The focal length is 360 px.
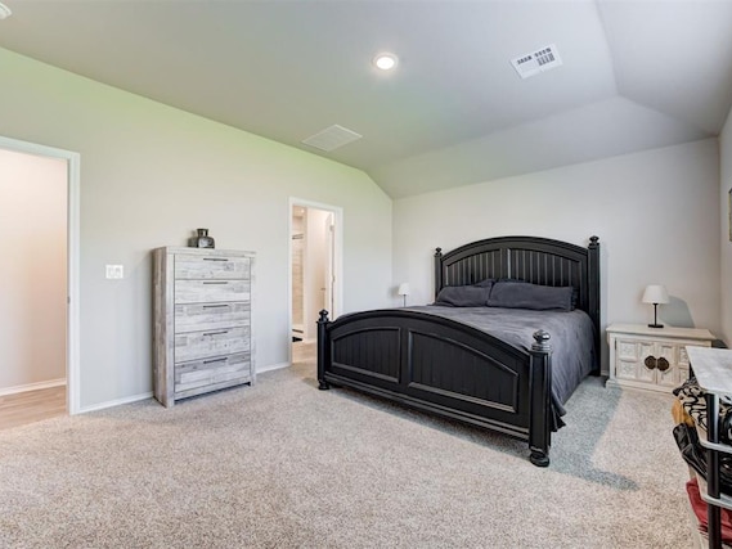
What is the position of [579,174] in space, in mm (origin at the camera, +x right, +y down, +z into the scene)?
(2485, -1165, 4097)

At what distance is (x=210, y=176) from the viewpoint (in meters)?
3.83

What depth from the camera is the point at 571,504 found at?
5.55 feet

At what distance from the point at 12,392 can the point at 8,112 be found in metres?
2.56

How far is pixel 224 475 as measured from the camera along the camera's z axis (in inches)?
80.0

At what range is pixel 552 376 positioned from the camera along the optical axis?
219 cm

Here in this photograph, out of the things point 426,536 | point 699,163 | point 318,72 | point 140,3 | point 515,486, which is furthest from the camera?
point 699,163

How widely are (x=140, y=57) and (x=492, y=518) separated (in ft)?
12.1

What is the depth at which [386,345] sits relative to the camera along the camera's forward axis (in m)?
3.03

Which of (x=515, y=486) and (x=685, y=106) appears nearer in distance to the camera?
(x=515, y=486)

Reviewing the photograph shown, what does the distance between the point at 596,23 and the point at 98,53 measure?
3.43 metres

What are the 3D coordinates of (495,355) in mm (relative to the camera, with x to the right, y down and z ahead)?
(856, 532, 2336)

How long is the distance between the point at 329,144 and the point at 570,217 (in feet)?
9.82

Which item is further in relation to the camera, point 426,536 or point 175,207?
point 175,207

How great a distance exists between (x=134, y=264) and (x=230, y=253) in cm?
81

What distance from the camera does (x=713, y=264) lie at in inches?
130

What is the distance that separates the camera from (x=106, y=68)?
9.54 ft

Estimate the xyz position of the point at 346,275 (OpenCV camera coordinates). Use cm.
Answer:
(-27, 2, 526)

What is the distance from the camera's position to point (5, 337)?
3552 mm

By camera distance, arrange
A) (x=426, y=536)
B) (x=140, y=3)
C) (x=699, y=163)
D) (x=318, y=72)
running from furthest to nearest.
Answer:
(x=699, y=163), (x=318, y=72), (x=140, y=3), (x=426, y=536)

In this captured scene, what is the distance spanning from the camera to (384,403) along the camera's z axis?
3.14m

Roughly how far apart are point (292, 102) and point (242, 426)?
2.80 metres

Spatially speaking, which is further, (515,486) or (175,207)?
(175,207)
